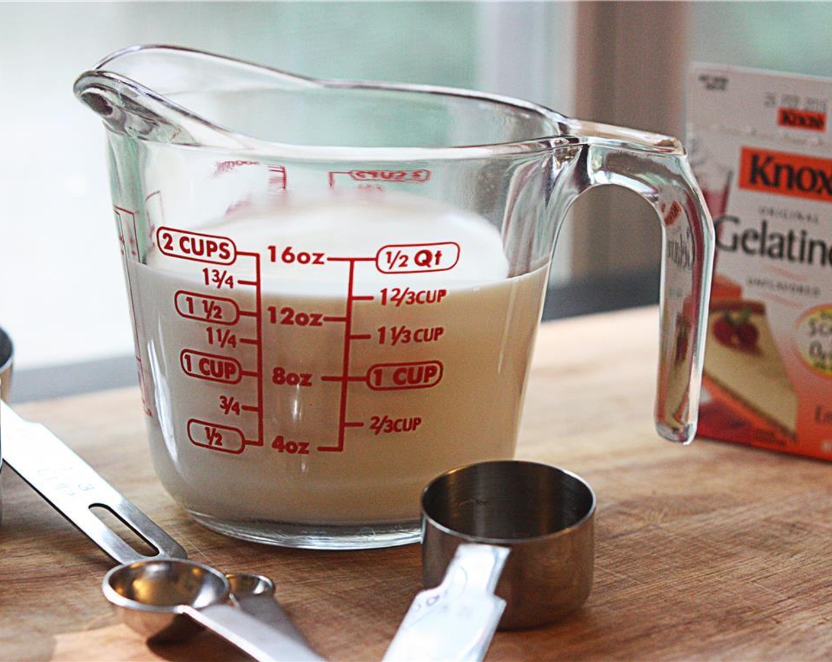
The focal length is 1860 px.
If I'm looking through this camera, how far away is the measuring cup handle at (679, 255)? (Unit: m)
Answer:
0.502 m
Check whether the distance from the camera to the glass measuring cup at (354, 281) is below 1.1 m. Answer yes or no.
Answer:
Yes
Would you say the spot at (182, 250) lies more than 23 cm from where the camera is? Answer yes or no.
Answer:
Yes
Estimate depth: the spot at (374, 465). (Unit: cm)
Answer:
48.9 cm
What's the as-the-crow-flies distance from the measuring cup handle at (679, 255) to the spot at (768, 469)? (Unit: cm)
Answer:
11.3 cm
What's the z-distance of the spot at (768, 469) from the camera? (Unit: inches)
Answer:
23.1 in
